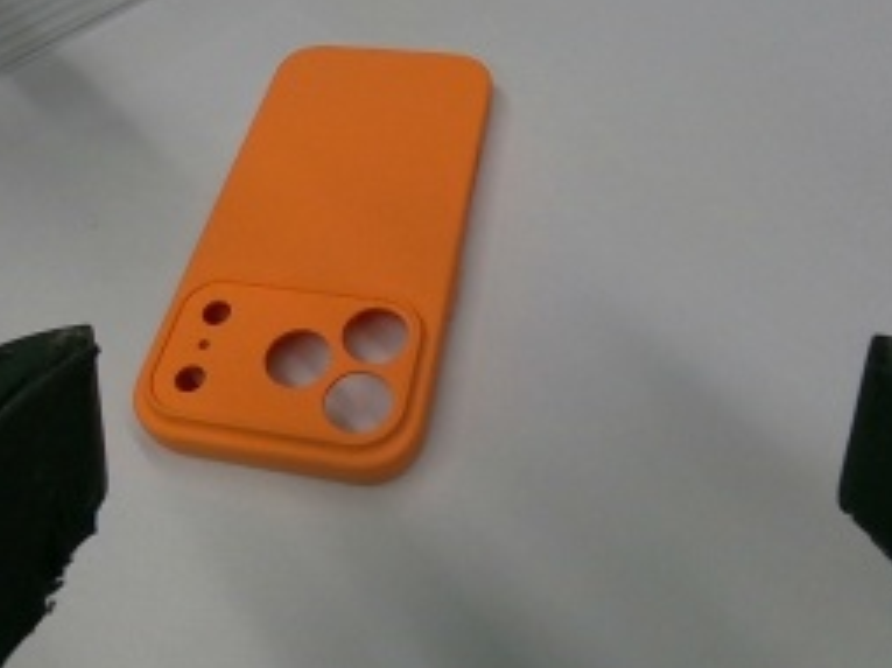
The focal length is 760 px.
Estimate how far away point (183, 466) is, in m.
0.19
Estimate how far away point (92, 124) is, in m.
0.27
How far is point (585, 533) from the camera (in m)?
0.17
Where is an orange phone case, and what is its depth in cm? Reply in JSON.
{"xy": [288, 372], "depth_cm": 19.5}
